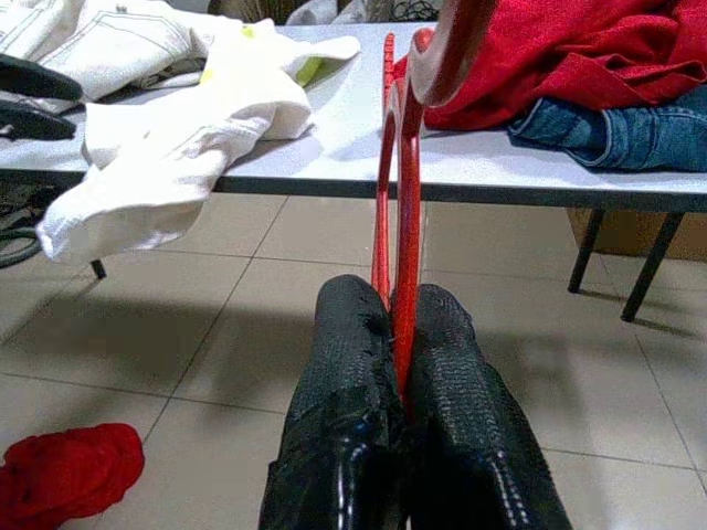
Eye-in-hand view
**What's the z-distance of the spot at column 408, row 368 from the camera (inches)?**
around 2.7 in

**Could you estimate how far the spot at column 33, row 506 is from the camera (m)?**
around 0.821 m

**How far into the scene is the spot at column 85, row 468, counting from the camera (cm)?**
around 86.0 cm

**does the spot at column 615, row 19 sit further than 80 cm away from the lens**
no

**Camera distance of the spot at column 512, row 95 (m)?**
around 0.361 m

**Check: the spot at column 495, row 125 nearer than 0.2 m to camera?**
no

